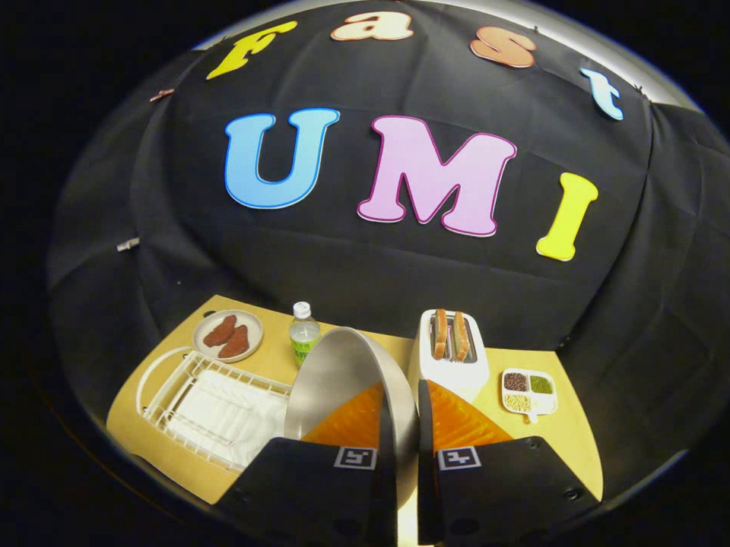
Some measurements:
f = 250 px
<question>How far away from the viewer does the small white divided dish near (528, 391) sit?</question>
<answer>41.2 centimeters</answer>
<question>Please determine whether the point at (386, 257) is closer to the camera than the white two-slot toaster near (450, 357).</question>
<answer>No</answer>
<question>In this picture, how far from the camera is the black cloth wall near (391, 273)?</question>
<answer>64.1 centimeters</answer>
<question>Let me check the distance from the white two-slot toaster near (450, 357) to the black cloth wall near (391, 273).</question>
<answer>32.4 centimeters</answer>
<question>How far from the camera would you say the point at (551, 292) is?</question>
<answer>62.3 centimeters</answer>
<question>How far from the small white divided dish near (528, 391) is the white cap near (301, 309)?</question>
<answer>52.4 centimeters</answer>
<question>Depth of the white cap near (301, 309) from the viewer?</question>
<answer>40.1 centimeters</answer>
